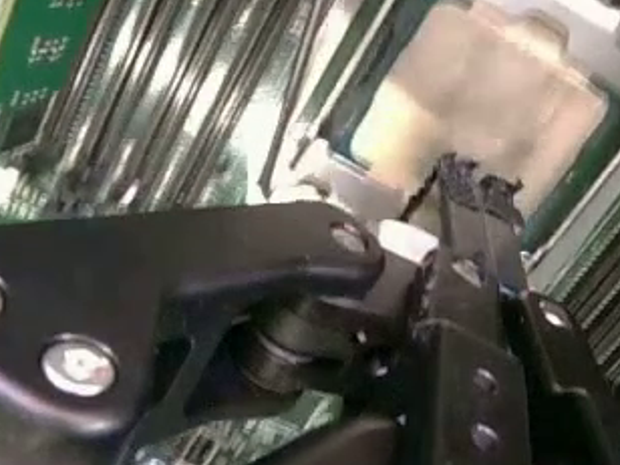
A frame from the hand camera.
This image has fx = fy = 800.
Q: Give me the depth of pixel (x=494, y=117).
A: Approximately 16.3 cm.
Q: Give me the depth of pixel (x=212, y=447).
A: Approximately 21.1 cm.
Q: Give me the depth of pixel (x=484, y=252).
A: Approximately 13.2 cm.
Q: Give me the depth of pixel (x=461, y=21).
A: Approximately 15.6 cm.
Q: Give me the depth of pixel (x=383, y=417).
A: Approximately 8.7 cm.
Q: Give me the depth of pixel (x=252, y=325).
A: Approximately 10.9 cm.
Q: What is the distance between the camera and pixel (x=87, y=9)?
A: Approximately 16.0 cm.
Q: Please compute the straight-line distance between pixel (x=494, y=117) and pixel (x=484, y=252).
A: Approximately 4.3 cm.
